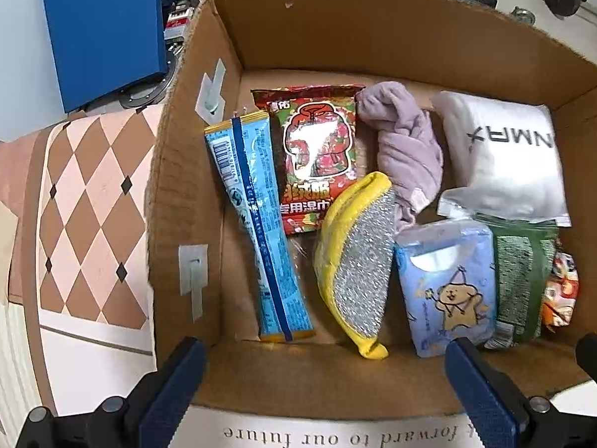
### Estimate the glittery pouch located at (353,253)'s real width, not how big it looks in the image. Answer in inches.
Best guess: 2.0 in.

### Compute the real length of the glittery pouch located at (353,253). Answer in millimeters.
It's 107 mm long.

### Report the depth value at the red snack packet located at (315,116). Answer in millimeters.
Its depth is about 204 mm.

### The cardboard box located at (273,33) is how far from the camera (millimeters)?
186 mm, roughly.

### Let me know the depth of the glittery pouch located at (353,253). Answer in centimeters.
That's 19.2 cm.

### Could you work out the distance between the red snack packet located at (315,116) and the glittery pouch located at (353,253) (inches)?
It's about 4.0 in.

